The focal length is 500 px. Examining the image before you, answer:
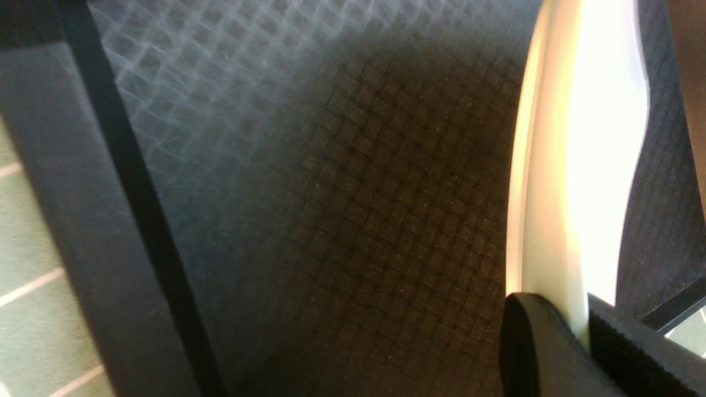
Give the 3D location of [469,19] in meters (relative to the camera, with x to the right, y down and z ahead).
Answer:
(0.060, -0.098, 0.263)

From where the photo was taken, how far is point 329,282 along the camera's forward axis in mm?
225

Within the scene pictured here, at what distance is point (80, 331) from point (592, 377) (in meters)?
0.170

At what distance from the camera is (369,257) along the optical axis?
0.235 m

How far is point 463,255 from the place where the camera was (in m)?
0.262

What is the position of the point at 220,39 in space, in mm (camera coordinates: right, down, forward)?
(-53, -65, 198)

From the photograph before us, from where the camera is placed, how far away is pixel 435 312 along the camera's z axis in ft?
0.829

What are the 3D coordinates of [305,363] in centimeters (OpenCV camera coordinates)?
(-2.2, 7.0, 21.9)

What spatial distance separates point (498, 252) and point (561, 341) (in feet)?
0.602

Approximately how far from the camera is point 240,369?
20.5 centimetres

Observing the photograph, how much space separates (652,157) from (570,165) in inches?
11.15

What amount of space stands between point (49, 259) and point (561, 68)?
0.567 feet

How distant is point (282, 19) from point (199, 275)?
0.111 metres

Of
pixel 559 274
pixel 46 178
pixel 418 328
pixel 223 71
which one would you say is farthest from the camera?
pixel 418 328

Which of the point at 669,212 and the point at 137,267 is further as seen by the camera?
the point at 669,212

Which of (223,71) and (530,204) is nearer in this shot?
(530,204)

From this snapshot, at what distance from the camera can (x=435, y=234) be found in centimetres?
25.3

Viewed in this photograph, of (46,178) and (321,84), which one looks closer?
(46,178)

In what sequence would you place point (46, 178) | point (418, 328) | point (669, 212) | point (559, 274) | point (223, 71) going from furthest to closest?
point (669, 212), point (418, 328), point (223, 71), point (46, 178), point (559, 274)

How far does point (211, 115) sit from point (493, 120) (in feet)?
0.495

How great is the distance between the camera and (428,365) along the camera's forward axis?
0.250 metres

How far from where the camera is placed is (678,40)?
1.134 feet

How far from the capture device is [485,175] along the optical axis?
0.882 feet
